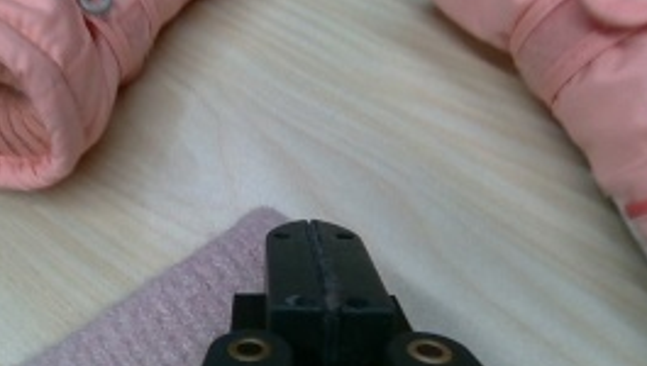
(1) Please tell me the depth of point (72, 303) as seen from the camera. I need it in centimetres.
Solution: Roughly 13.0 centimetres.
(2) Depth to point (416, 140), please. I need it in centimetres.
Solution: Roughly 16.0 centimetres.
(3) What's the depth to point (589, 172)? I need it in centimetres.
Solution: Roughly 15.5 centimetres.
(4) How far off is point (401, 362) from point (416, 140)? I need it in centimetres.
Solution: Roughly 10.0 centimetres.
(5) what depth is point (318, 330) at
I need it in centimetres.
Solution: Roughly 7.4 centimetres.
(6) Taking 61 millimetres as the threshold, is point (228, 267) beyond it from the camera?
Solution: Yep.
